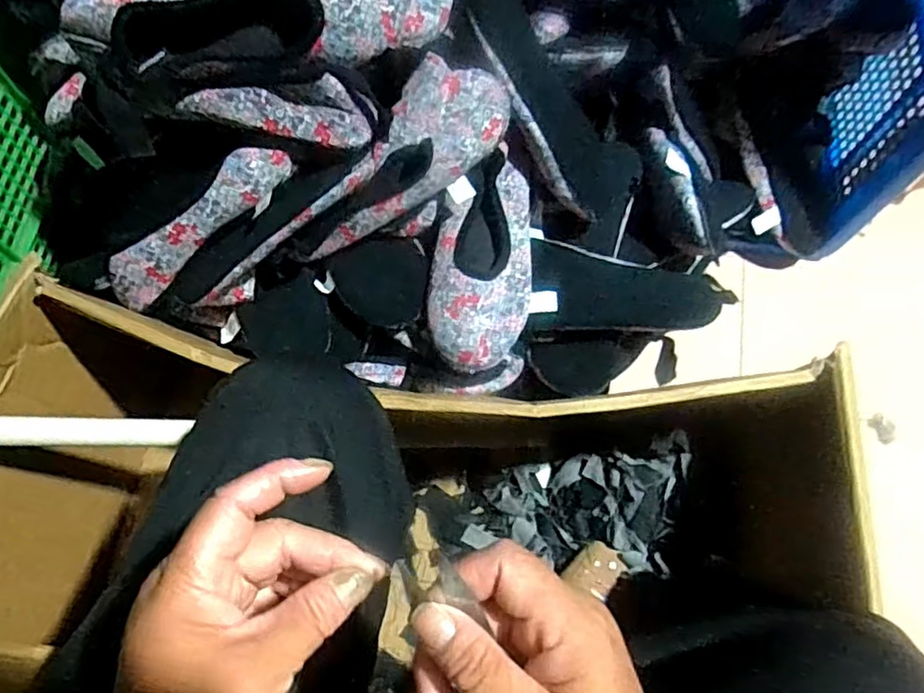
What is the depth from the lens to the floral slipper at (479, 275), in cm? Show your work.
Opposite edges: (479, 162), (479, 372)
Actual size across the line of sight ≈ 20.4 cm
Size in the image = 372 − 162 = 210 px
Focal length ≈ 650 px
Depth = focal length × actual size / size in the image = 650 × 20.4 / 210 = 63.1 cm
